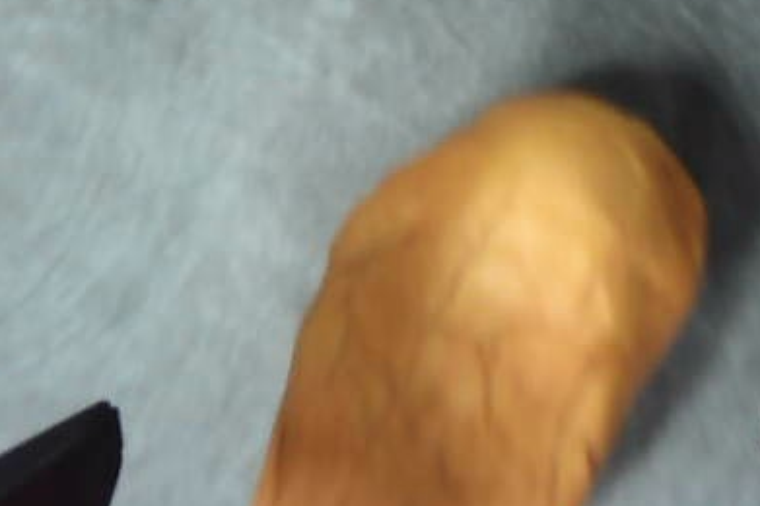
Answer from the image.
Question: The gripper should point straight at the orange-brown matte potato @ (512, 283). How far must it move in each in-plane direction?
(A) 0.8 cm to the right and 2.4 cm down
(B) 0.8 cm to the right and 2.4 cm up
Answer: (B) 0.8 cm to the right and 2.4 cm up

